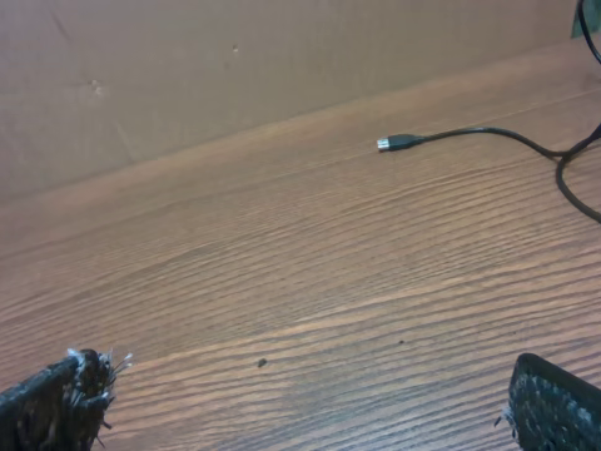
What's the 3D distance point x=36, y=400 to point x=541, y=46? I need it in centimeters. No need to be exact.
71 centimetres
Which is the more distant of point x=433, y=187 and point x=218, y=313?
point x=433, y=187
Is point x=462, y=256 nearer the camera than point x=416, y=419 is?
no
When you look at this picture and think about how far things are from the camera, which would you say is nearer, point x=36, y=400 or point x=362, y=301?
point x=36, y=400
